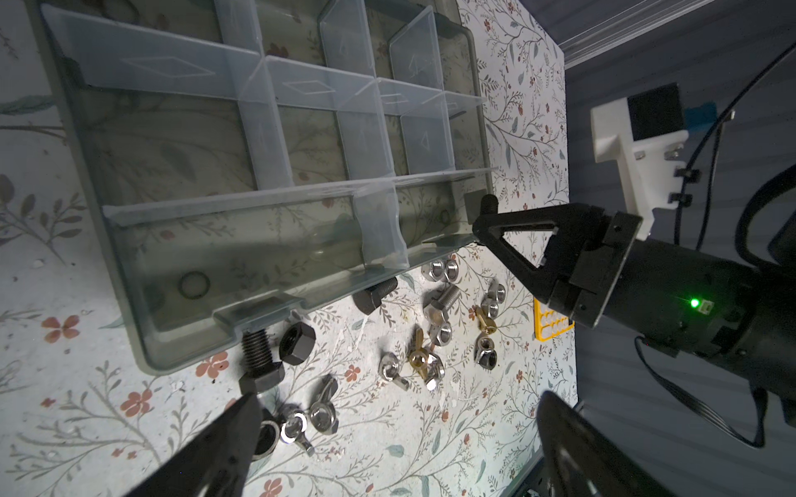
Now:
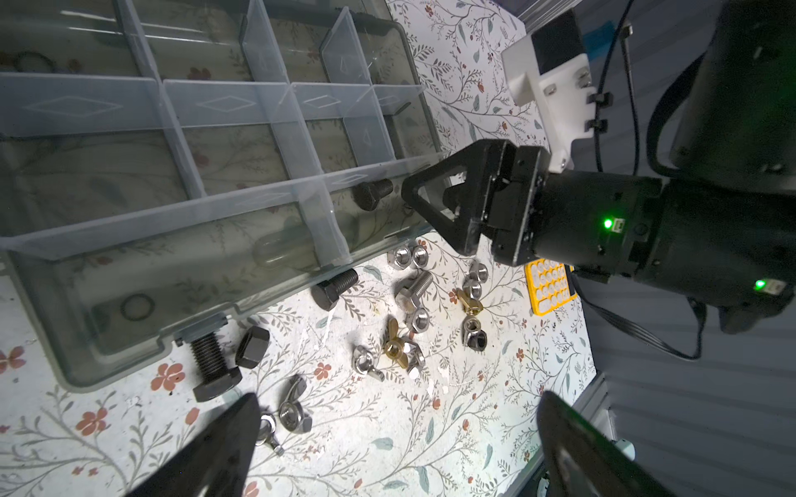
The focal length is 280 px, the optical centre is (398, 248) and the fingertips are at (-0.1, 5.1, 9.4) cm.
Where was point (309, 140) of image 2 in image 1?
[386, 141]
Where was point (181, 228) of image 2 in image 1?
[241, 209]
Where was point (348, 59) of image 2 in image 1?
[419, 59]
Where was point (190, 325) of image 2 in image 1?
[257, 318]
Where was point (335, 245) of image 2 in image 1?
[394, 255]
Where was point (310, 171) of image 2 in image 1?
[379, 171]
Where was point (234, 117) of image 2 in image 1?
[307, 100]
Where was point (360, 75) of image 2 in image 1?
[427, 78]
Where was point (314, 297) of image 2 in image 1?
[355, 298]
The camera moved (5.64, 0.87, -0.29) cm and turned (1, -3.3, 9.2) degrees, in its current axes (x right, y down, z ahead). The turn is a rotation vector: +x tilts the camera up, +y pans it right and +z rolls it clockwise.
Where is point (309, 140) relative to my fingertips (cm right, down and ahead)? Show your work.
Same point in image 1: (386, 141)
Lens distortion: small
With the camera's turn undone = (386, 141) rotated by (-1, 3.3, -9.2) degrees = (386, 149)
Parallax in x = 386 - 309 = 77 px
Pixels from centre = 386 - 398 = -12 px
Depth = (focal length * move right - pixels from centre * move ahead) / parallax = (280 * 5.64 - (-12) * (-0.29)) / 77 = (1579.2 - 3.48) / 77 = 1575.72 / 77 = 20.5 cm
Right of the camera: about -6.5 cm
Down from the camera: about -7.4 cm
From the fingertips = (right, down, depth) - fingertips = (-6.5, -7.4, 20.5) - (-0.1, 5.1, 9.4) = (-6.4, -12.5, 11.1) cm
Between the fingers? no
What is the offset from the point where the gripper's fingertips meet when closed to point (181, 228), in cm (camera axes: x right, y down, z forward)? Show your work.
Same point in image 1: (241, 209)
Lens distortion: small
With the camera's turn undone = (241, 209) rotated by (-1, 3.3, -9.2) degrees = (258, 239)
Parallax in x = 258 - 181 = 77 px
Pixels from centre = 258 - 398 = -140 px
Depth = (focal length * move right - pixels from centre * move ahead) / parallax = (280 * 5.64 - (-140) * (-0.29)) / 77 = (1579.2 - 40.6) / 77 = 1538.6 / 77 = 20.0 cm
Right of the camera: about -15.6 cm
Down from the camera: about -1.3 cm
From the fingertips = (right, down, depth) - fingertips = (-15.6, -1.3, 20.0) - (-0.1, 5.1, 9.4) = (-15.5, -6.4, 10.6) cm
Between the fingers? no
